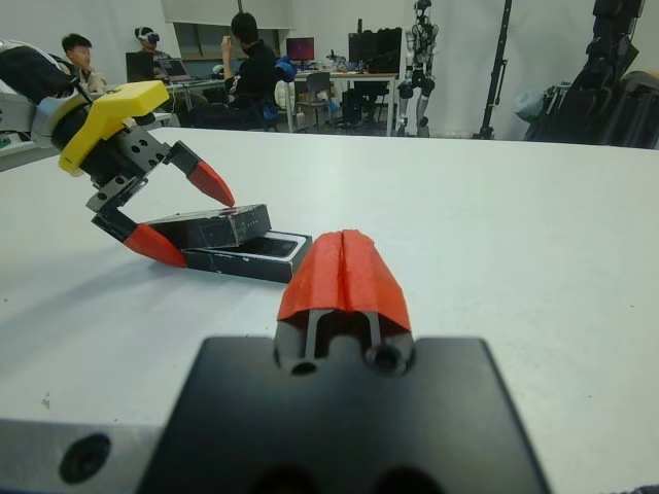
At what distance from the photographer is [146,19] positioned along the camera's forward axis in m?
2.711

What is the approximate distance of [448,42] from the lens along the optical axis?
8.924 ft

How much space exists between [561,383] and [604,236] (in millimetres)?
183

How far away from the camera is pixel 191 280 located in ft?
0.798

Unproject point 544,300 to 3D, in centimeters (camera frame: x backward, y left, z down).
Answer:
(-20.9, -14.0, 2.3)

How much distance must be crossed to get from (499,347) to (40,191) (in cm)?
58.9

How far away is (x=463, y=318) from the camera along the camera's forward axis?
0.199 metres

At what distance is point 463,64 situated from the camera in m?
2.734

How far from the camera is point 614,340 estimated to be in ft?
0.589

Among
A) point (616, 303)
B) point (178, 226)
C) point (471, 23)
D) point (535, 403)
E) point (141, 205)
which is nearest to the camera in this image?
point (535, 403)

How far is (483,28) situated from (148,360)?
3389 millimetres

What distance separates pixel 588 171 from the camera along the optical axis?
0.387 m

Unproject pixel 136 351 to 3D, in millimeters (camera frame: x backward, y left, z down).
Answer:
(-189, 125, 52)

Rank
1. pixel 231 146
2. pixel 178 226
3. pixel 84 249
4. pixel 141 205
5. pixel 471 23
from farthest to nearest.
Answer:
pixel 471 23 > pixel 231 146 > pixel 141 205 > pixel 84 249 > pixel 178 226

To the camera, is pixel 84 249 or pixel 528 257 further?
pixel 84 249

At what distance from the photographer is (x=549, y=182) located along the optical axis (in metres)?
0.366

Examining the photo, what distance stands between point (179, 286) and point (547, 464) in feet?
0.818

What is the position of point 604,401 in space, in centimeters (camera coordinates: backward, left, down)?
(-15.0, -13.2, 6.7)

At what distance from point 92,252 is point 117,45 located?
3391mm

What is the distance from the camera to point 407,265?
24.8cm

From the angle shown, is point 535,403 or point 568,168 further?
point 568,168

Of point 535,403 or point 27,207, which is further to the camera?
point 27,207

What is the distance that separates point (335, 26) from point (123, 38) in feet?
6.378
